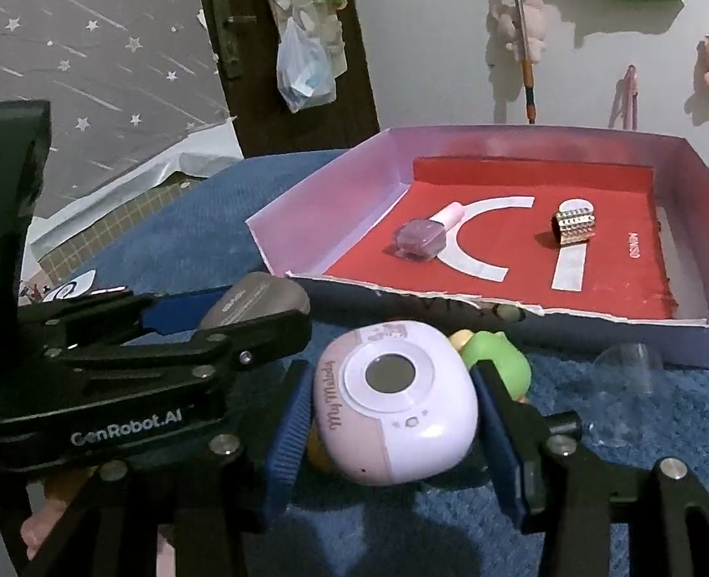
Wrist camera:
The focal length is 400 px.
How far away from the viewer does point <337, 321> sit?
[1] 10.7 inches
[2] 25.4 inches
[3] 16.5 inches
1
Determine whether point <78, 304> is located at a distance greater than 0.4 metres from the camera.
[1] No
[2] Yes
1
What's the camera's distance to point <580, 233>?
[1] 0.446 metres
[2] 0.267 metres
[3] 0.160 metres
2
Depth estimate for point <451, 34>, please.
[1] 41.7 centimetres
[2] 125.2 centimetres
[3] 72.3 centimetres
2
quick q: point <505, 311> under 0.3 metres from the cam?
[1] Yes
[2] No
1
